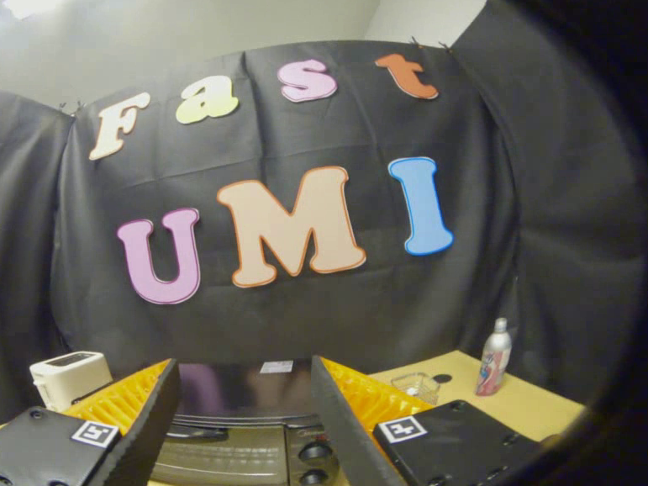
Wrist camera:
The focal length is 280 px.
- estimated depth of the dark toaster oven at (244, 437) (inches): 8.2
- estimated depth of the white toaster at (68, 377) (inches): 13.0
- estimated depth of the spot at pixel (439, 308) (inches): 28.7
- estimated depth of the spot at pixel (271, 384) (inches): 12.8
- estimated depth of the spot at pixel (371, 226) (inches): 29.0
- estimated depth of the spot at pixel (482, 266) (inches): 29.5
